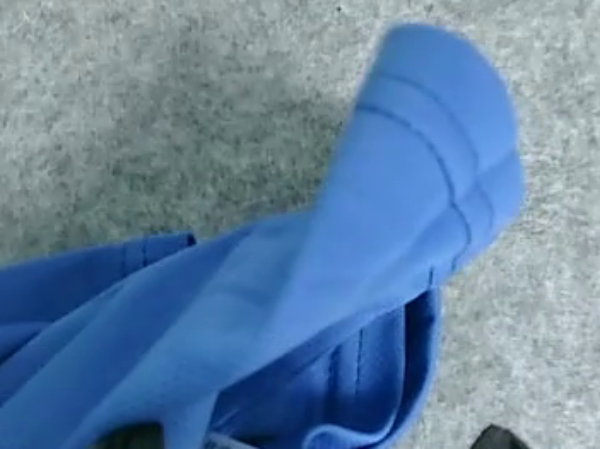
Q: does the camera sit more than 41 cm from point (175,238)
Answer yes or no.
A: No
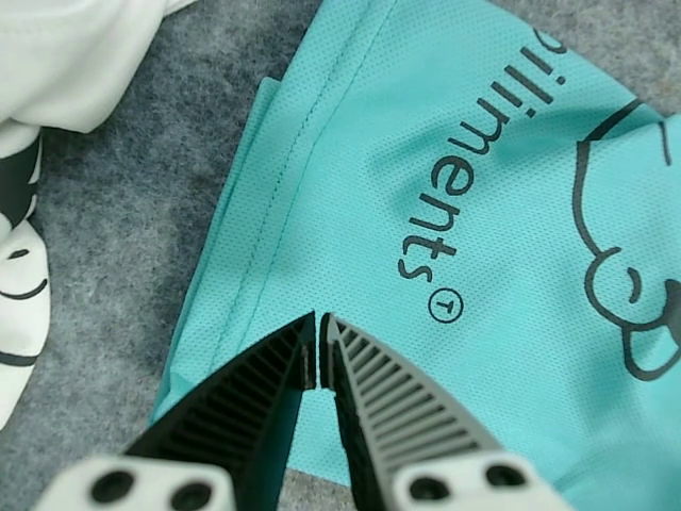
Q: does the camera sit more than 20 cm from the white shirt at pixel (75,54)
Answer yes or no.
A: No
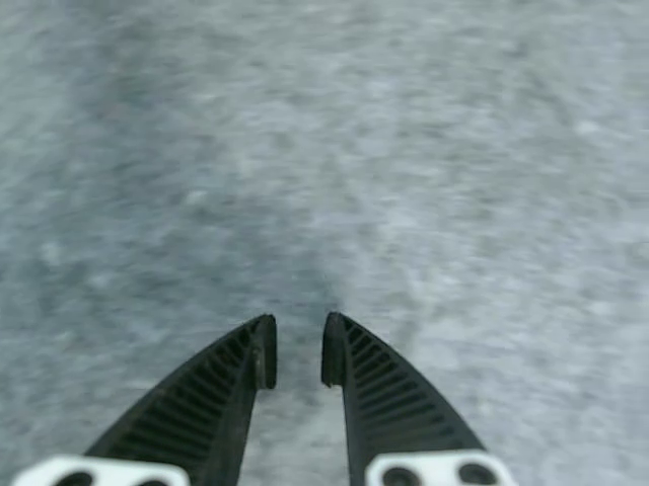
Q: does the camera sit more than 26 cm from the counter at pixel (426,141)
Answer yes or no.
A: No
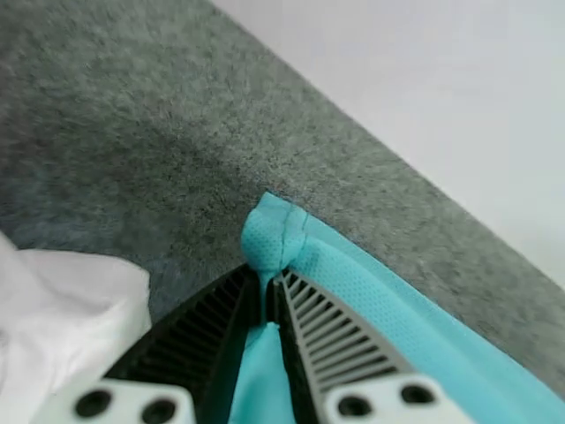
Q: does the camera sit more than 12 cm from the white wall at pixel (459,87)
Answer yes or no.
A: Yes
